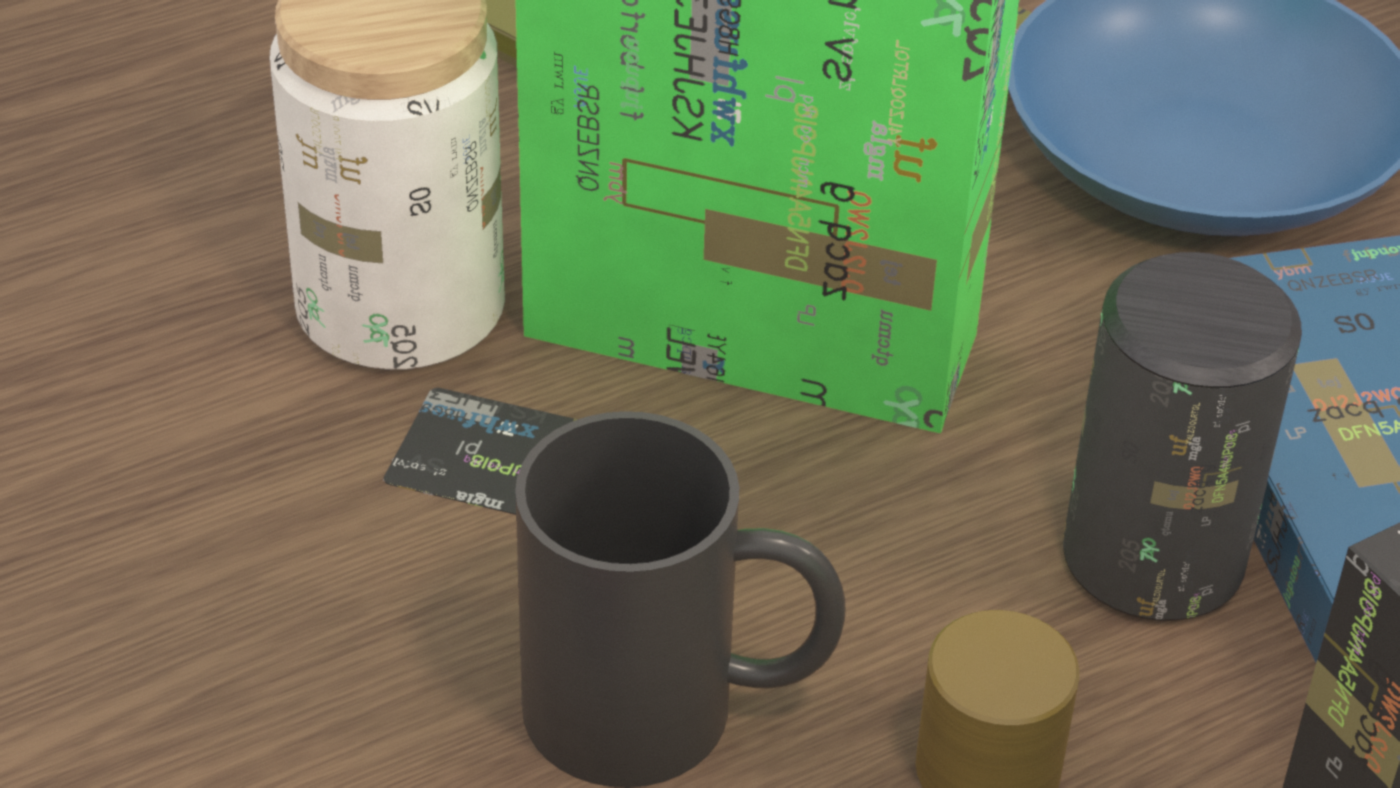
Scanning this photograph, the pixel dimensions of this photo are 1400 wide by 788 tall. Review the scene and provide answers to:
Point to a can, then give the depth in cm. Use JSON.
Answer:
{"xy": [1179, 434], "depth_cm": 90.6}

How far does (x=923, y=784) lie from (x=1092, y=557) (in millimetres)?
109

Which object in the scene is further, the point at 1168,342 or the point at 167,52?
the point at 167,52

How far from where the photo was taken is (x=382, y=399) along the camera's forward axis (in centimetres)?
104.6

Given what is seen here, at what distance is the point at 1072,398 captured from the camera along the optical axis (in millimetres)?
1056

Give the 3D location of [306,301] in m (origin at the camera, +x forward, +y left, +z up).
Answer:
(1.048, 0.150, 0.035)

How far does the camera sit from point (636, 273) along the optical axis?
103.2cm

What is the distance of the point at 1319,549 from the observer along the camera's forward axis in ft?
3.140

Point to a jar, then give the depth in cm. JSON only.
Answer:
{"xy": [390, 175], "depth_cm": 98.5}

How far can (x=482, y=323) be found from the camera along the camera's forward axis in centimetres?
105.8

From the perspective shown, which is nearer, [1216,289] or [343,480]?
[1216,289]

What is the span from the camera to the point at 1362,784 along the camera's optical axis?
0.801m

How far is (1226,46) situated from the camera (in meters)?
1.200

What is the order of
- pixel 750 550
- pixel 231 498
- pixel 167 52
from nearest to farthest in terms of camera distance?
pixel 750 550
pixel 231 498
pixel 167 52

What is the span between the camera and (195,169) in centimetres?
114.3

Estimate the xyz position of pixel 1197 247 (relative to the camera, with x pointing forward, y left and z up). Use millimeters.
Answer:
(1123, -203, 60)

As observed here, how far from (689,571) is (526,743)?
11.4 centimetres

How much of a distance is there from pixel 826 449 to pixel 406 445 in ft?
0.516

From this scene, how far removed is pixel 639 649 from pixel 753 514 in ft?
0.493
